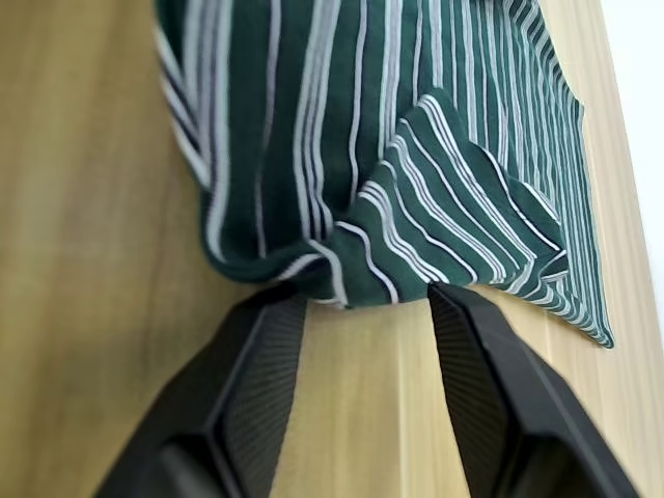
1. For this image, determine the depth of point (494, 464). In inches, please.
Approximately 2.4 in.
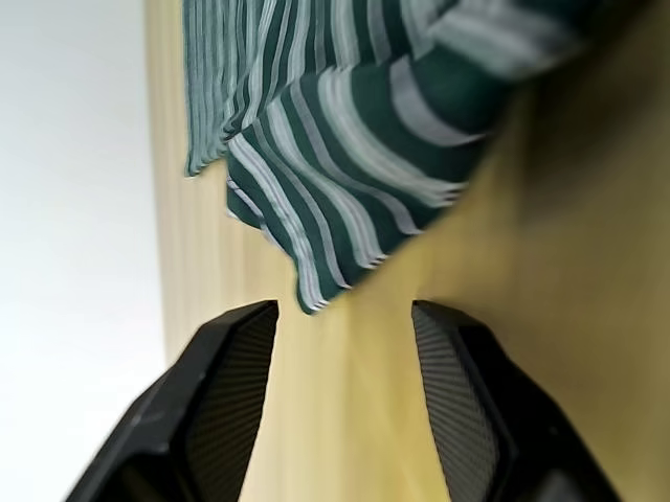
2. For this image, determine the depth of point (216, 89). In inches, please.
Approximately 9.4 in.
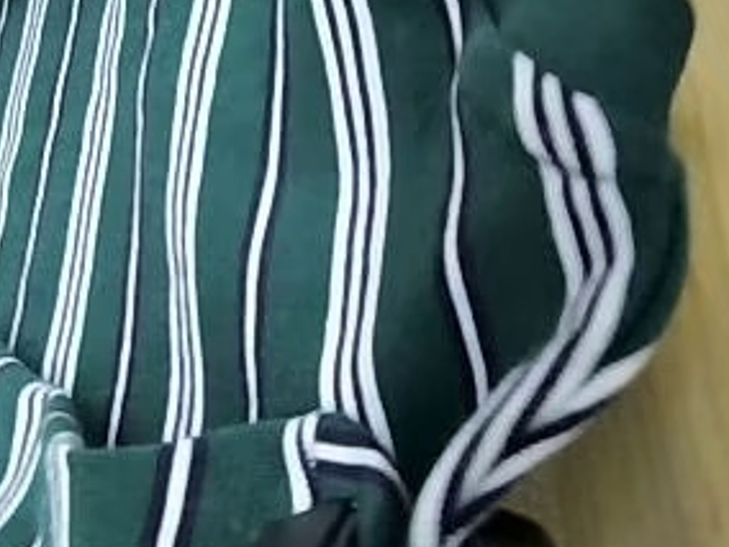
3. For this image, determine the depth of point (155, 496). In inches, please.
Approximately 4.4 in.
